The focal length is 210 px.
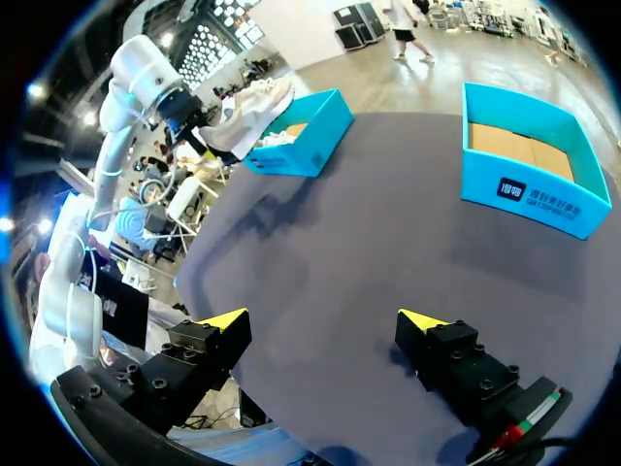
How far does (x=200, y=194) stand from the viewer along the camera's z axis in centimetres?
311.3

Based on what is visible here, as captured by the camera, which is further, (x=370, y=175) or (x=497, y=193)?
(x=370, y=175)

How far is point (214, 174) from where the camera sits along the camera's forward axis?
2.06 metres

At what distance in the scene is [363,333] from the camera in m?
0.35

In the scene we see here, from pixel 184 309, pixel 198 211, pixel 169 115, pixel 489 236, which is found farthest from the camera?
pixel 198 211

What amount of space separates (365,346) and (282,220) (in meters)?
0.41

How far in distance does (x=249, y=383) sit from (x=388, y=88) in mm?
3095

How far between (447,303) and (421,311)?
0.05 m

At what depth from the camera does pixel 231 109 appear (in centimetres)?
33.9

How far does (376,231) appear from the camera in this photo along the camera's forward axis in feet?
1.42

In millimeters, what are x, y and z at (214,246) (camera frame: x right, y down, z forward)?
(-437, 30, 734)

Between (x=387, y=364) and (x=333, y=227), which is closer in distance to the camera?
(x=387, y=364)

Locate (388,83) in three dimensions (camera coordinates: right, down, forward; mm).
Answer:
(909, -2202, 2164)

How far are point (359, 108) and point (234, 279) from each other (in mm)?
2409

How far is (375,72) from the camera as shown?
2486 millimetres

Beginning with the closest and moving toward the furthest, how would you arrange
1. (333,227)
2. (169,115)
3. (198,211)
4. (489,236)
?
(169,115) → (489,236) → (333,227) → (198,211)

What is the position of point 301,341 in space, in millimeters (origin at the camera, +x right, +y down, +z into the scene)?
(-50, 223, 403)

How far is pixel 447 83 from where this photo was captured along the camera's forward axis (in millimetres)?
1681

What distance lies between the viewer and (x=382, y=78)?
229.5 centimetres

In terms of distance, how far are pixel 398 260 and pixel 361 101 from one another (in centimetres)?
258.0

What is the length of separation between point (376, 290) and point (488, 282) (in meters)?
0.22

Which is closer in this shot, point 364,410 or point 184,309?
point 364,410

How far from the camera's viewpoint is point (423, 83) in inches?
73.17
